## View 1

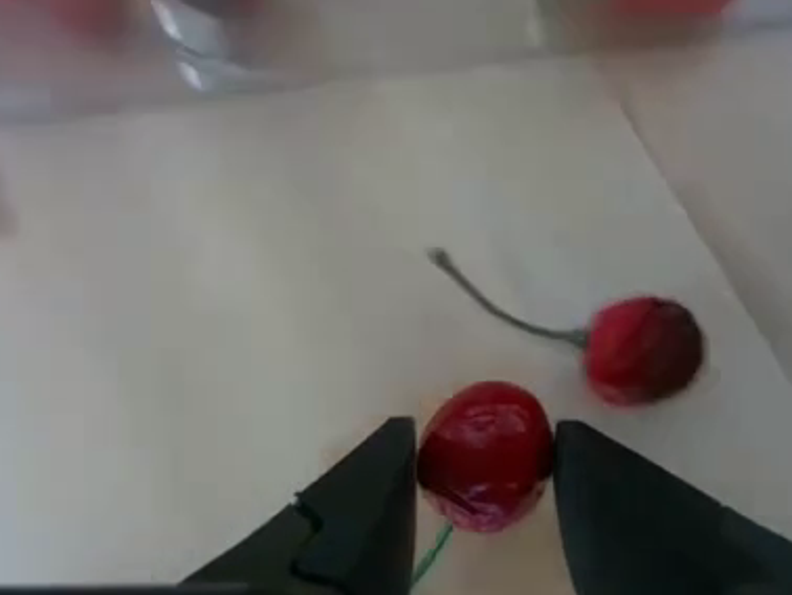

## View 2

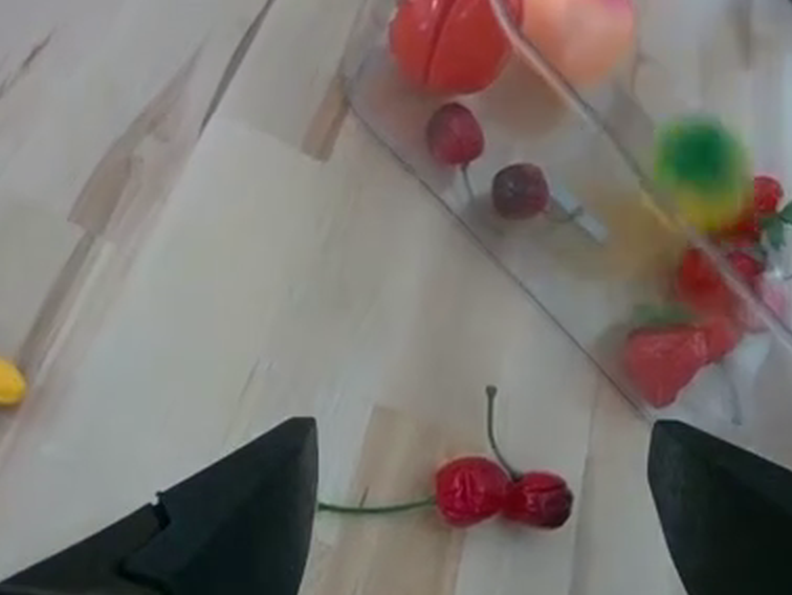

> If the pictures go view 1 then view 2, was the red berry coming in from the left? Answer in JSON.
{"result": "no"}
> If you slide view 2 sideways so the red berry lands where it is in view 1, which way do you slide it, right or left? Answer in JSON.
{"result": "right"}
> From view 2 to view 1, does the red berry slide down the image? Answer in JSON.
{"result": "no"}
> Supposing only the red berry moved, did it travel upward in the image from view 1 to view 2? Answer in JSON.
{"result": "no"}
